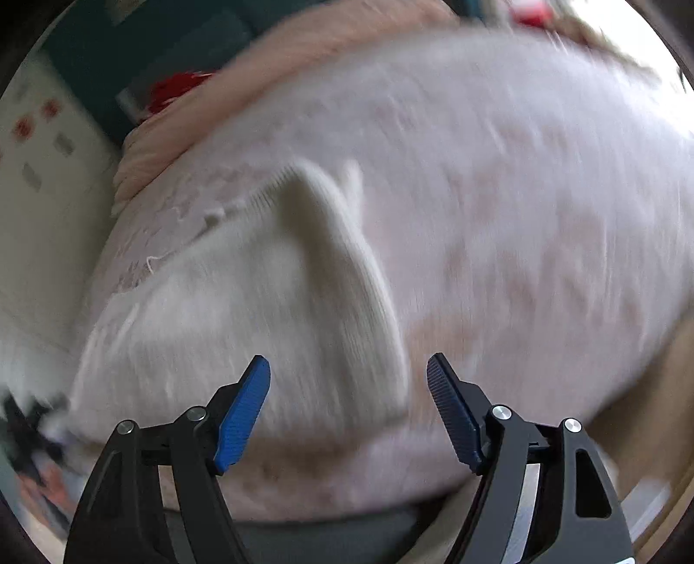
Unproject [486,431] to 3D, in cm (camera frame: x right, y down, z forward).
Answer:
(4.3, 4.3, 6.8)

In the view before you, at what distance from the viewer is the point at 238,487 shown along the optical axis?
15.8cm

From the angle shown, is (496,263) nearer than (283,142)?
Yes

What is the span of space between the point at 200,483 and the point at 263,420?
0.405 feet

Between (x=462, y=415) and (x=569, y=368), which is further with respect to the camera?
(x=569, y=368)

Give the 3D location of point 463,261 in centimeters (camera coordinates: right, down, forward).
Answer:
(8.1, -2.3, 17.7)

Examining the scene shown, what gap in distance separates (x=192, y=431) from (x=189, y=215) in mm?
427

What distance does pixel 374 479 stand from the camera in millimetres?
135

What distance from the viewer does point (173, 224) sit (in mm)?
396

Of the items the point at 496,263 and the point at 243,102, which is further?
the point at 243,102

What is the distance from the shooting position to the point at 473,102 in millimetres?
271

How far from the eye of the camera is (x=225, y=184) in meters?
0.38

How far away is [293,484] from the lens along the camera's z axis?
0.15 meters

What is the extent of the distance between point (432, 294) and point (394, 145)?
0.19 meters

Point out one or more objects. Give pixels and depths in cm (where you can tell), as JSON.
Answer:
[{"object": "pale pink bed cover", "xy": [520, 195], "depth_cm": 18.3}, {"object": "small white knitted garment", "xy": [260, 303]}, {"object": "white wall", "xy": [47, 195]}]

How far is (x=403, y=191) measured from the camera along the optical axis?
231 millimetres

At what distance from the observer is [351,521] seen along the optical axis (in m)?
0.13

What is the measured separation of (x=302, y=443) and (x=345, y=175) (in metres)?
0.25
